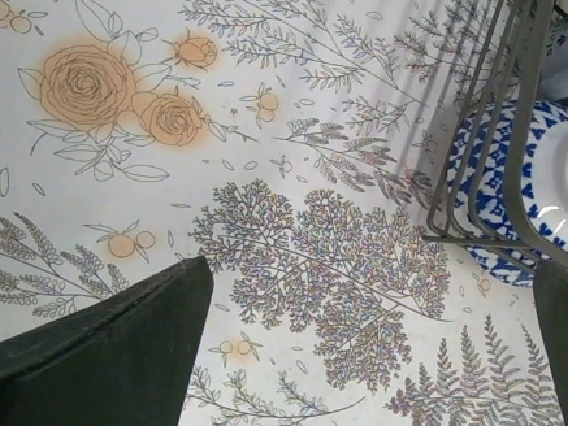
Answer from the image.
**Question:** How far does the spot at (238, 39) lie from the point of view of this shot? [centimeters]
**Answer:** 30.9 cm

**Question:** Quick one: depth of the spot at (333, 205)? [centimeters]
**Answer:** 31.5 cm

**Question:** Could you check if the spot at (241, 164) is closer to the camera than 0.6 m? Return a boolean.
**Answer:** True

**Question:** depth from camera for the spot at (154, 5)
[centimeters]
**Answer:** 29.6 cm

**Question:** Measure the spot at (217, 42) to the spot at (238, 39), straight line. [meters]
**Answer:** 0.012 m

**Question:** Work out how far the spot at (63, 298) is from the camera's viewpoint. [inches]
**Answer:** 10.5 in

